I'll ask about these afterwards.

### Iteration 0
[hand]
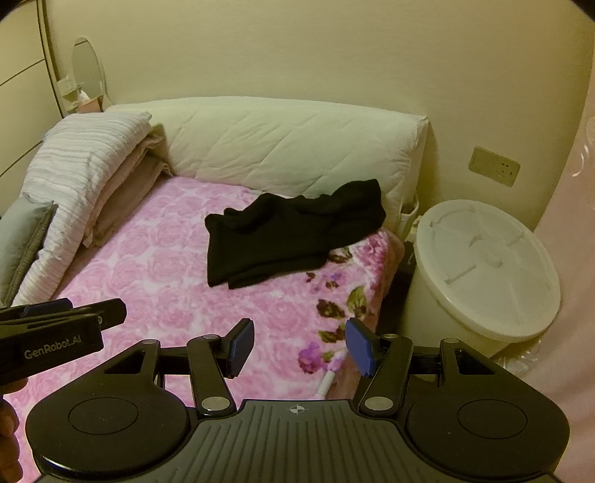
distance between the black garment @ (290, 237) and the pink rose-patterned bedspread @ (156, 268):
387 millimeters
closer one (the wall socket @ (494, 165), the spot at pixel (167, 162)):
The wall socket @ (494, 165)
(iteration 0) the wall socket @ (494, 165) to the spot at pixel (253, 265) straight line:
809 millimeters

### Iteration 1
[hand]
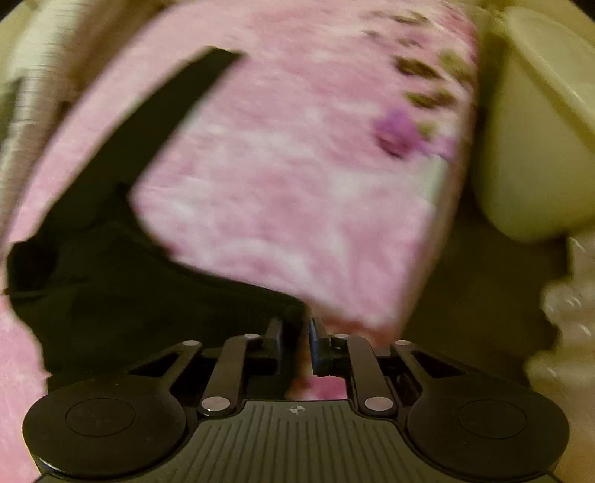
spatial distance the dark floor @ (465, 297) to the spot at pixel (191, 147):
748 millimeters
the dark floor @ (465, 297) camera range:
674 millimeters
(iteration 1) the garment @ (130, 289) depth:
229 millimeters
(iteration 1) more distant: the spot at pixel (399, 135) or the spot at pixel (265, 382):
The spot at pixel (399, 135)
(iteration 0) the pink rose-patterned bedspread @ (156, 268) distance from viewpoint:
716 millimeters
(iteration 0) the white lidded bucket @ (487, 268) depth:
621 millimeters
